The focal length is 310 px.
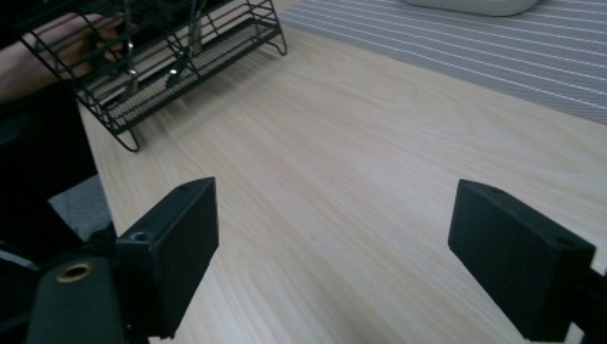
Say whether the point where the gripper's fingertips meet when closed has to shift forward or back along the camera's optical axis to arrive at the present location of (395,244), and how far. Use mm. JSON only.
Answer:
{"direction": "forward", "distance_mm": 57}

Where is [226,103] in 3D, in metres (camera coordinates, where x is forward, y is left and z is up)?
(0.325, 0.079, 0.071)

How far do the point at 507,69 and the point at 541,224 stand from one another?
0.208 metres

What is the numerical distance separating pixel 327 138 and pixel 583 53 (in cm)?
18.8

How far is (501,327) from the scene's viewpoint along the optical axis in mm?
131

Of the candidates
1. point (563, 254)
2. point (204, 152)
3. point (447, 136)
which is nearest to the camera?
point (563, 254)

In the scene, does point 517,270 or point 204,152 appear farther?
point 204,152

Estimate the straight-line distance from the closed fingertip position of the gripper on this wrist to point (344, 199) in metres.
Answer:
0.090

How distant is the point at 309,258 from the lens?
0.590 ft

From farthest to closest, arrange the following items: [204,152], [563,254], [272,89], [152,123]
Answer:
[152,123]
[272,89]
[204,152]
[563,254]

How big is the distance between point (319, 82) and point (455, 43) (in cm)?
12.4

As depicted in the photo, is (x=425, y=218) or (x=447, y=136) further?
(x=447, y=136)

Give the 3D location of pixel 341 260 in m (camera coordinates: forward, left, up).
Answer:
(0.173, -0.021, -0.049)

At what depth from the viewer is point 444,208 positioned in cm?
17.4

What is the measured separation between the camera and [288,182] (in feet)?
0.734

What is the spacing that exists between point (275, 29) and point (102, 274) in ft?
1.057

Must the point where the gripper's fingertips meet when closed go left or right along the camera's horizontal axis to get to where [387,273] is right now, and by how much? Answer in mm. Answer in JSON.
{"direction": "right", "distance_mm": 35}

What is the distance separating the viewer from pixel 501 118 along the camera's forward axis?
0.665 ft

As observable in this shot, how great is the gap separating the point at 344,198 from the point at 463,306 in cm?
8.7

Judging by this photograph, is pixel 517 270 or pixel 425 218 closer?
pixel 517 270

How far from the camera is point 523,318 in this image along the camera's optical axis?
7.1 centimetres

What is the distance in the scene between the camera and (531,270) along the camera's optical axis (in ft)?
0.225

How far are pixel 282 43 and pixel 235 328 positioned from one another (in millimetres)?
320

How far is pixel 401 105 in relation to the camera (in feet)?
0.791

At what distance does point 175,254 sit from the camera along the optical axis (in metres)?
0.070

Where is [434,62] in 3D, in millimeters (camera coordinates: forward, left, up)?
(263, -111, 93)

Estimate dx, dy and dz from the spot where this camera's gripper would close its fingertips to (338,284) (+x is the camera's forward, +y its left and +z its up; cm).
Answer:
(5.2, -1.0, -5.3)
